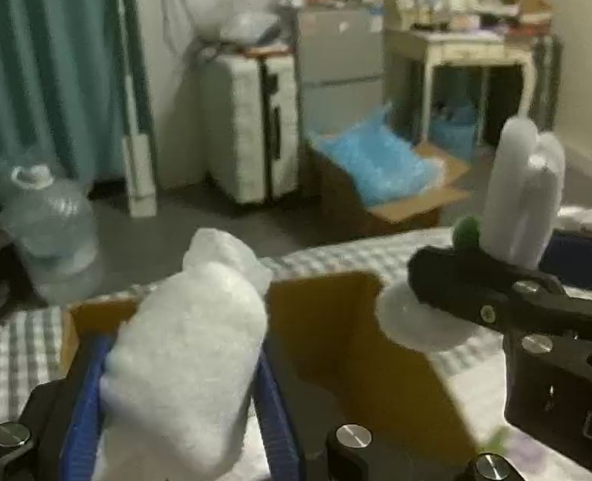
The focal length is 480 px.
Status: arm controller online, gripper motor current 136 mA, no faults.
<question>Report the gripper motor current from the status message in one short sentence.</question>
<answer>The gripper motor current is 136 mA.</answer>
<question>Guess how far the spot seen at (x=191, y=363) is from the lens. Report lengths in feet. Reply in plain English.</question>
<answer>It's about 0.3 feet away.</answer>
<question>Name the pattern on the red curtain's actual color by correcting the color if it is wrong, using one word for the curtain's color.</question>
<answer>Teal</answer>
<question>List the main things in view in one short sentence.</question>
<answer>In view are fluffy white objects, cardboard boxes, a suitcase, a large plastic water jug, a curtain, a fridge, a table and robot grippers.</answer>
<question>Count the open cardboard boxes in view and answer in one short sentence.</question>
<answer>There are two open cardboard boxes.</answer>
